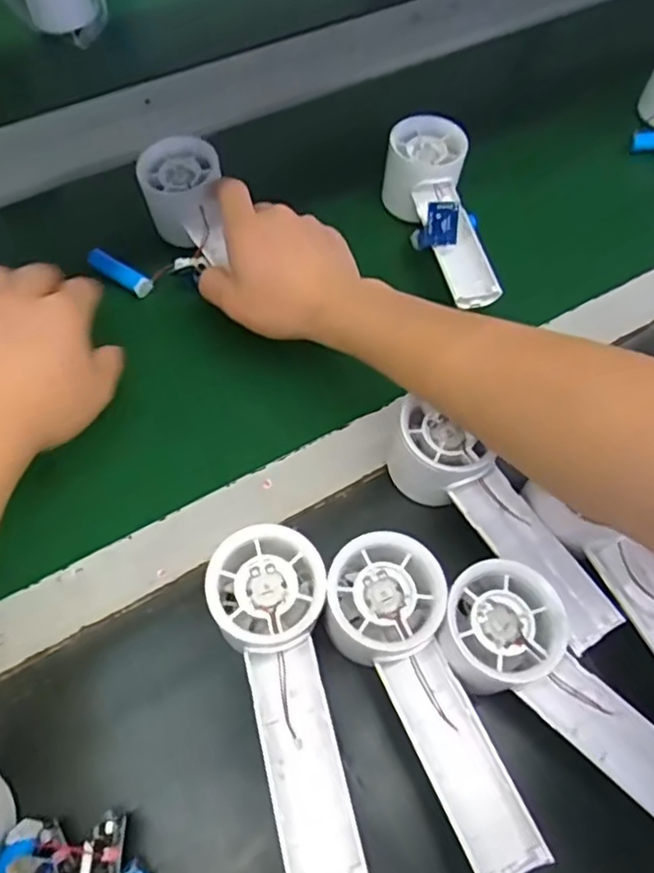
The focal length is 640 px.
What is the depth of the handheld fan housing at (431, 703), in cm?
30.7
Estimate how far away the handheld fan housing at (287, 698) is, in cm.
30.7
